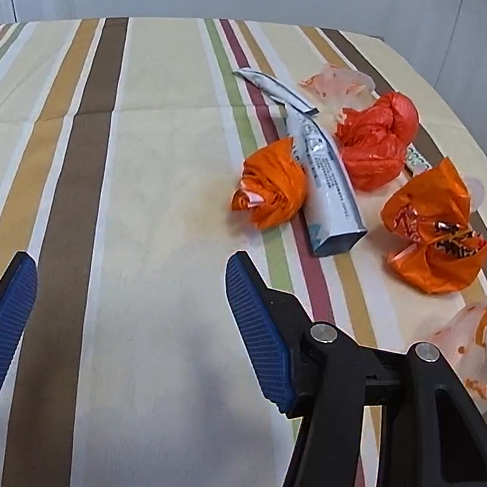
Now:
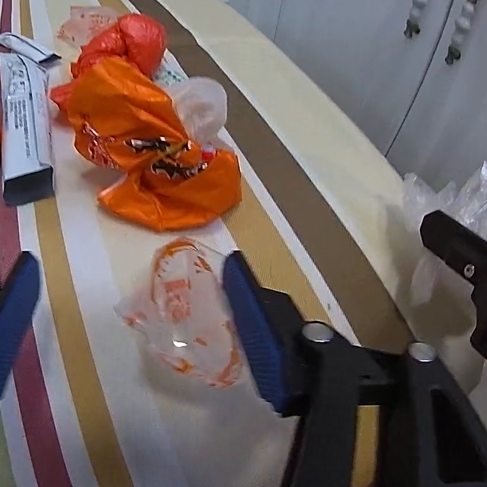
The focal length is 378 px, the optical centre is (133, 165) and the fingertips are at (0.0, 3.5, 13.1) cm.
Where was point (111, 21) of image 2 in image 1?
[375, 92]
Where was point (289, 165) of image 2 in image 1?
out of view
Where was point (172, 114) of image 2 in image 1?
[467, 208]
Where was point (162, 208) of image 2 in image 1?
[431, 276]
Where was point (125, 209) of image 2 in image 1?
[410, 273]
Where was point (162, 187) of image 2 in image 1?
[434, 259]
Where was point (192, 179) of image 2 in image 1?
[465, 258]
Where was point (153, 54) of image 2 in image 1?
[411, 134]
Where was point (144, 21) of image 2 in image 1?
[408, 102]
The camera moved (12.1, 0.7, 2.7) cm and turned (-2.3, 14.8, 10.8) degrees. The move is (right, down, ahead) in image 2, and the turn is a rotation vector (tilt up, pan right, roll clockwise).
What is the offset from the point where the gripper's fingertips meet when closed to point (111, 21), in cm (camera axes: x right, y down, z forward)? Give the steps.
Match in image 1: (375, 92)
Lens distortion: too large to triangulate
Depth ≈ 28.3 cm
Right of the camera ≈ -1.7 cm
Down from the camera ≈ -11.4 cm
Offset = (right, down, depth) − fingertips = (-1.7, -11.4, 28.3) − (0.0, 3.5, 13.1) = (-1.7, -14.9, 15.2) cm
Would the fingertips close on that exact spot? no
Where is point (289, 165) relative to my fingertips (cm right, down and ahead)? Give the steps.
Match in image 1: out of view, so can't triangulate
Depth ≈ 20.7 cm
Right of the camera ≈ 9.1 cm
Down from the camera ≈ 0.0 cm
Offset = (right, down, depth) − fingertips = (9.1, 0.0, 20.7) − (0.0, 3.5, 13.1) = (9.1, -3.5, 7.6) cm
Would the fingertips close on that exact spot? no
